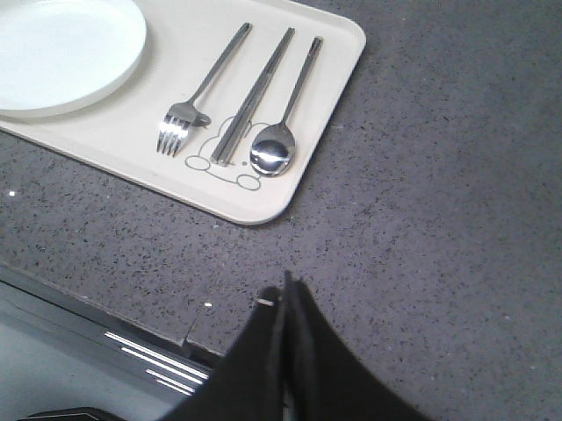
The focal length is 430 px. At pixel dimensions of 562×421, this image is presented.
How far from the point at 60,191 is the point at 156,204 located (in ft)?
0.249

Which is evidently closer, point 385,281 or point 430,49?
point 385,281

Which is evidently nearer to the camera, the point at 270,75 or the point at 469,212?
the point at 469,212

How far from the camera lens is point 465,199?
1.170ft

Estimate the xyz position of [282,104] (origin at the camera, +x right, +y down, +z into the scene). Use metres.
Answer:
(0.004, -0.089, 0.401)

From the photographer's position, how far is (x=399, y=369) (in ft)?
0.932

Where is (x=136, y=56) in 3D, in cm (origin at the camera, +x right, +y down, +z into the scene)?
(-13.1, -13.3, 40.1)

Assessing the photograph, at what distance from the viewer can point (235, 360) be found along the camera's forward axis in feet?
0.256

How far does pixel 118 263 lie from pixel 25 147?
139 millimetres

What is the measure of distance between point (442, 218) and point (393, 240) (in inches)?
1.83

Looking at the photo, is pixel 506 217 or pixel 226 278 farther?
pixel 506 217

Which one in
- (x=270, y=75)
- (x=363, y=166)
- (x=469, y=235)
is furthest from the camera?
(x=270, y=75)

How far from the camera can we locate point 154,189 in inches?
13.41

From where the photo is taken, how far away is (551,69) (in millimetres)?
447

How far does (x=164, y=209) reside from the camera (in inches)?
13.28

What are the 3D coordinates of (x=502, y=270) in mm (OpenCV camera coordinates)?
(167, 52, 325)

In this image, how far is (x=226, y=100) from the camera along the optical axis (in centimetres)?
40.0

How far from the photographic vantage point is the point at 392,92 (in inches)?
16.46

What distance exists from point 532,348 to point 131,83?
0.387 meters

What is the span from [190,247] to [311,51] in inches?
9.42

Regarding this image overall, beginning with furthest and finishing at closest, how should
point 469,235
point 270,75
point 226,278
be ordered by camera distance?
point 270,75 → point 469,235 → point 226,278

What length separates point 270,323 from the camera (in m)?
0.091

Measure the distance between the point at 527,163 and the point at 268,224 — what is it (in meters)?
0.235
